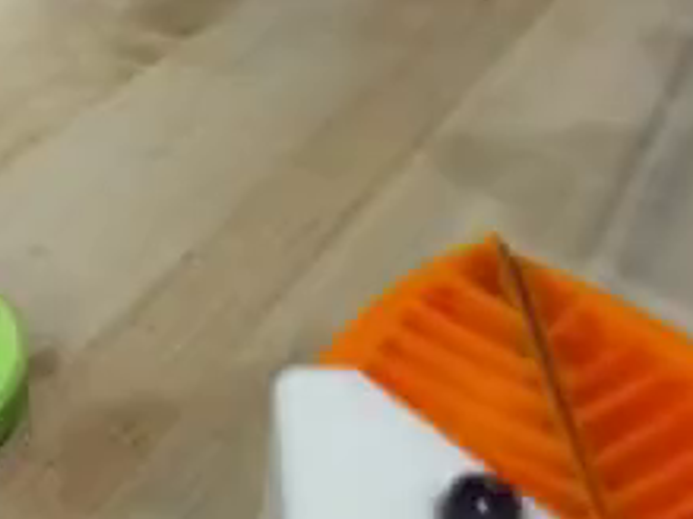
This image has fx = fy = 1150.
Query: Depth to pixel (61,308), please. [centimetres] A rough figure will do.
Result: approximately 42 centimetres
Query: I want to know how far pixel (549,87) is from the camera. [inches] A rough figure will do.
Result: approximately 24 inches
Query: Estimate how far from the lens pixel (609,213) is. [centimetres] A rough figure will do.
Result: approximately 52 centimetres
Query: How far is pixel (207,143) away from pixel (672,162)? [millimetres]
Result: approximately 218 millimetres
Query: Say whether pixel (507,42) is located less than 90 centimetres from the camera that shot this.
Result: yep
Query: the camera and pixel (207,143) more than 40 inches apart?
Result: nope
